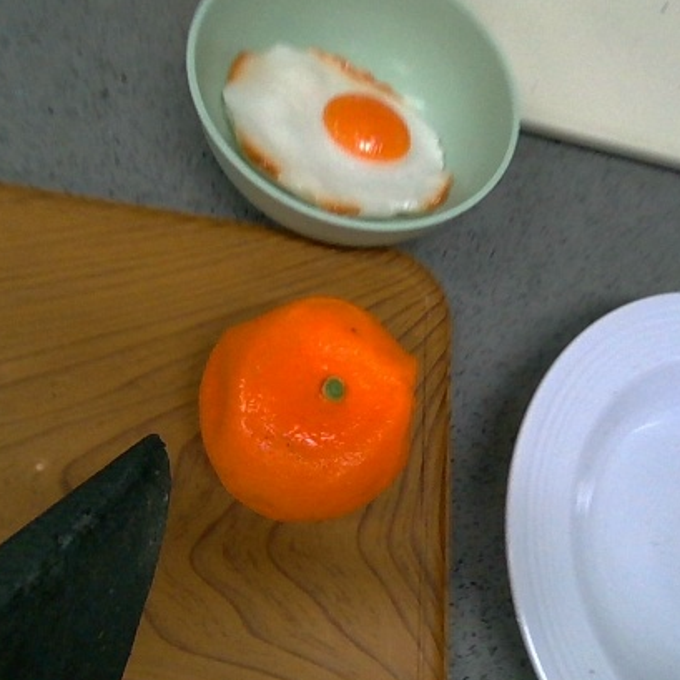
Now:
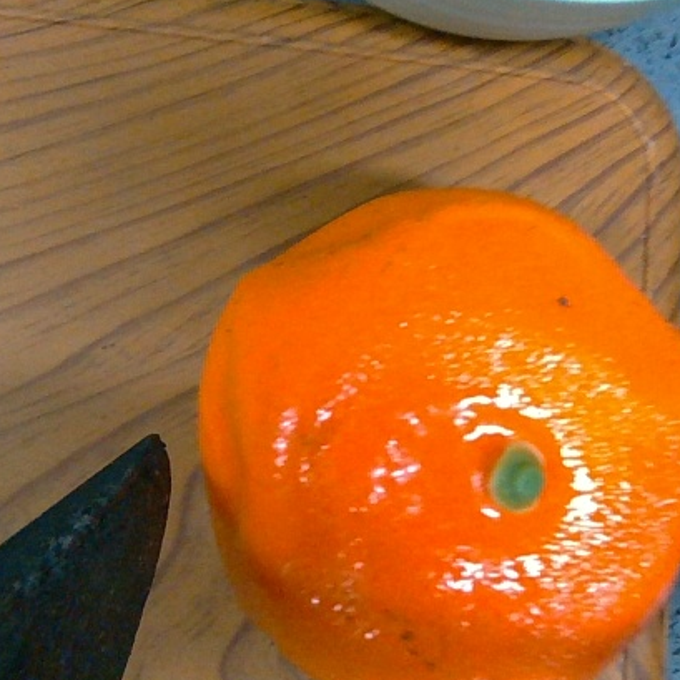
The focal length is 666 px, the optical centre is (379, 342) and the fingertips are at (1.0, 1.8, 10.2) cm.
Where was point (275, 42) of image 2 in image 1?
[240, 243]
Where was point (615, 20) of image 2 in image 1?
[406, 238]
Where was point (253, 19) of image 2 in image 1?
[230, 232]
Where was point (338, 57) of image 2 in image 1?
[271, 251]
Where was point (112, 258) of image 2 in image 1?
[152, 336]
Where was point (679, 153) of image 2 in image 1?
[443, 304]
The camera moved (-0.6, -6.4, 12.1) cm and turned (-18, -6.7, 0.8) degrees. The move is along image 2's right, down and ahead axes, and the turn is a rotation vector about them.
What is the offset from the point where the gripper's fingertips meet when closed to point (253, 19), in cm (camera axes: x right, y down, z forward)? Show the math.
Match in image 1: (230, 232)
Lens distortion: small
Without the rotation = (230, 232) rotated by (18, 6.7, -0.8) degrees = (296, 4)
Disparity in x = 296 - 253 = 43 px
Pixels from centre = 296 - 379 = -83 px
Depth = (focal length · move right - pixels from centre · move ahead) / disparity = (666 · (-0.6) - (-83) · 12.1) / 43 = (-399.6 - (-1004.3)) / 43 = 604.7 / 43 = 14.1 cm
Right of the camera = (x - centre x) · depth / focal length = (253 - 379) · 14.1 / 666 = -2.7 cm
Down from the camera = (y - centre y) · depth / focal length = (19 - 342) · 14.1 / 666 = -6.8 cm
From the fingertips = (right, down, depth) - fingertips = (-2.7, -6.8, 14.1) - (1.0, 1.8, 10.2) = (-3.7, -8.6, 3.9) cm
Between the fingers? no
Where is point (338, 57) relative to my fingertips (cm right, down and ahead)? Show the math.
Match in image 1: (271, 251)
Lens distortion: small, but there's too little parallax to triangulate reliably
Estimated depth ≈ 13.5 cm
Right of the camera = (x - centre x) · depth / focal length = (338 - 379) · 13.5 / 666 = -0.8 cm
Down from the camera = (y - centre y) · depth / focal length = (57 - 342) · 13.5 / 666 = -5.8 cm
From the fingertips = (right, down, depth) - fingertips = (-0.8, -5.8, 13.5) - (1.0, 1.8, 10.2) = (-1.8, -7.6, 3.3) cm
Between the fingers? no
